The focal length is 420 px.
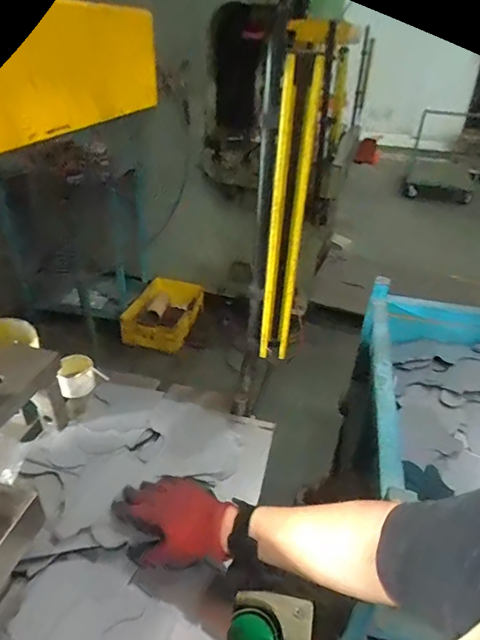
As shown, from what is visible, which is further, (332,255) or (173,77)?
(332,255)

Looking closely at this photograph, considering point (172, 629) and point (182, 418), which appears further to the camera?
point (182, 418)

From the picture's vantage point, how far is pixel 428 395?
979 millimetres

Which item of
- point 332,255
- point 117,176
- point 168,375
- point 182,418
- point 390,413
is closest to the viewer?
point 182,418

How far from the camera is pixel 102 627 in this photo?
469 millimetres

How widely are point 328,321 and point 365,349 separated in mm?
1268

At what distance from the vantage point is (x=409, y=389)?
101.8cm

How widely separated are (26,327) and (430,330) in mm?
989

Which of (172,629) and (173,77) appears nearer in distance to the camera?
(172,629)

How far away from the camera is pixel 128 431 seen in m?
0.699

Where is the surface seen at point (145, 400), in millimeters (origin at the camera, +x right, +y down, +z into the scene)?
(-170, 145, 761)

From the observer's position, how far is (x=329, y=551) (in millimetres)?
421

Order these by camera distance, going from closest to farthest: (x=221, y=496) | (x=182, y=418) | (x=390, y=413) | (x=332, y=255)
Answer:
(x=221, y=496) < (x=182, y=418) < (x=390, y=413) < (x=332, y=255)

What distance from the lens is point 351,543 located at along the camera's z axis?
41.4 cm

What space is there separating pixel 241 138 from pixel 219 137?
6.43 inches

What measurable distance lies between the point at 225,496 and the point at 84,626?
0.231m

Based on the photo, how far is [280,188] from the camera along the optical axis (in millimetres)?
645

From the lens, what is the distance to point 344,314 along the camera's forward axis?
8.280ft

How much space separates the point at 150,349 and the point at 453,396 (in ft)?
5.860

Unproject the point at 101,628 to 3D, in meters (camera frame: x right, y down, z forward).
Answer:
(-0.153, 0.340, 0.468)

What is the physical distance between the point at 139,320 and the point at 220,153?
3.136 ft

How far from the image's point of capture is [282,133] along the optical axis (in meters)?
0.593

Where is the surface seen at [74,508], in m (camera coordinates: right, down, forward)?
(-0.221, 0.251, 0.567)
